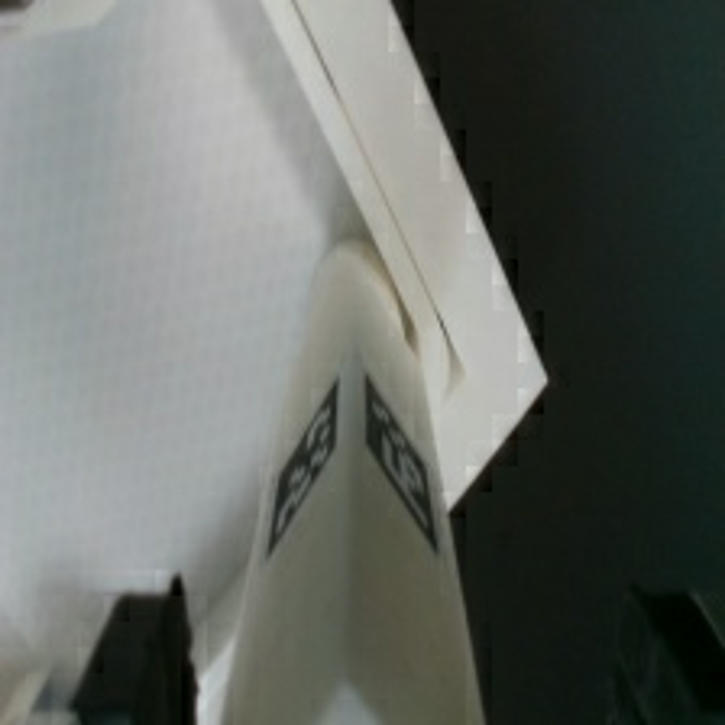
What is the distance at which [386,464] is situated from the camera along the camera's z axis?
0.098 m

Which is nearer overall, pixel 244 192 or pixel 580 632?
pixel 244 192

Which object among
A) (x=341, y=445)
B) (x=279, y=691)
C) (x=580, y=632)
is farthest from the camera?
(x=580, y=632)

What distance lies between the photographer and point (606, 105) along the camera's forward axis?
0.183m

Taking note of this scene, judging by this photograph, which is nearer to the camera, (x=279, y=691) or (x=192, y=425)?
(x=279, y=691)

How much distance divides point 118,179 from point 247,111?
4.7 centimetres

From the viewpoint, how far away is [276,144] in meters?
0.179

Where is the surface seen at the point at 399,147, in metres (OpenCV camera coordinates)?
(0.010, -0.035, 0.153)

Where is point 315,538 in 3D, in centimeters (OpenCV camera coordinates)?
(-0.8, 1.6, 8.2)

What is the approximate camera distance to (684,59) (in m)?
0.181

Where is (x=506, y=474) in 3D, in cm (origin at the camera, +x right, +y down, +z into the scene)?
(5.7, 2.7, 21.1)

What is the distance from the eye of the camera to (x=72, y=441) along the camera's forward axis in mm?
197

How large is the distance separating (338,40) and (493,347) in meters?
0.074

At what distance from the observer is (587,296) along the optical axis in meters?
0.197

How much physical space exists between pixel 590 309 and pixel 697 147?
1.92 inches

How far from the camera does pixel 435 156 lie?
15.4 centimetres

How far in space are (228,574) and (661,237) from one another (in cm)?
18.6

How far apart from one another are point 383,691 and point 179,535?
16.7 centimetres

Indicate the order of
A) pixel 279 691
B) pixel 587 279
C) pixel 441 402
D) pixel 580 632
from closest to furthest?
1. pixel 279 691
2. pixel 441 402
3. pixel 587 279
4. pixel 580 632

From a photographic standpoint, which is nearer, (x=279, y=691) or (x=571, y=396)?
(x=279, y=691)

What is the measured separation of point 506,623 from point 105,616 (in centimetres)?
17.2

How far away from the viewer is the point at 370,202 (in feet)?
0.514

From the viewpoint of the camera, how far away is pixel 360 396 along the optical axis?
0.104 metres
